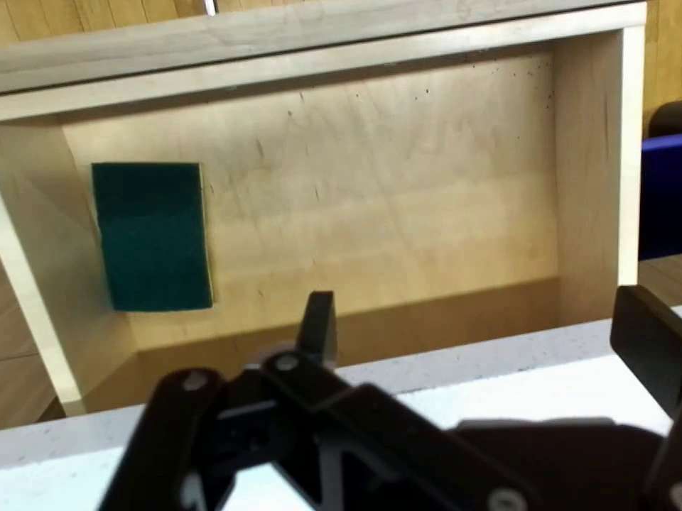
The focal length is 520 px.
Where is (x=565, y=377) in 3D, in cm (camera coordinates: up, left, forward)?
(-6.5, -12.0, 27.0)

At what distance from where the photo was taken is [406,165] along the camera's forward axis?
0.385 meters

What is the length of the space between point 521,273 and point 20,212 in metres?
0.347

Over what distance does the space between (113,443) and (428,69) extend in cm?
30.2

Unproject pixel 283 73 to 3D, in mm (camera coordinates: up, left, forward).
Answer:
(94, 29, 270)

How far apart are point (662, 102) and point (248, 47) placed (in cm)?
106.3

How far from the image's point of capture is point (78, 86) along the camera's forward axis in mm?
267

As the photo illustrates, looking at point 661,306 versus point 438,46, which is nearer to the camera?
point 661,306

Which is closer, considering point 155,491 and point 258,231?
point 155,491

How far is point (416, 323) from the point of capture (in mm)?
424

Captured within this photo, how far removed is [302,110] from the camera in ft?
1.216

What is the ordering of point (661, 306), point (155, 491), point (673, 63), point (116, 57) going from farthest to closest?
1. point (673, 63)
2. point (116, 57)
3. point (661, 306)
4. point (155, 491)

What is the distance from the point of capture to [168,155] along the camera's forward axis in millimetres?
380

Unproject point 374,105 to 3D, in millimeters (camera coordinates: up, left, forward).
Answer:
(107, -24, 371)

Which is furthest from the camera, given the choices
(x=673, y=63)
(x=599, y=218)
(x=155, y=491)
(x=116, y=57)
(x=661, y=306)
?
(x=673, y=63)

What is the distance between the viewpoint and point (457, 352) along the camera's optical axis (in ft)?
0.971

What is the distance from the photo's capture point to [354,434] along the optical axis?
0.087m

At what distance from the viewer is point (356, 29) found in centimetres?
25.4

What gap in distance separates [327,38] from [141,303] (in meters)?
0.246

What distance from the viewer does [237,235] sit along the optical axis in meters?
0.399

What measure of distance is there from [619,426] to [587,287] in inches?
11.11

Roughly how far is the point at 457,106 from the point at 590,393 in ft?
0.703

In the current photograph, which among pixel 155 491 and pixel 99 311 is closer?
pixel 155 491
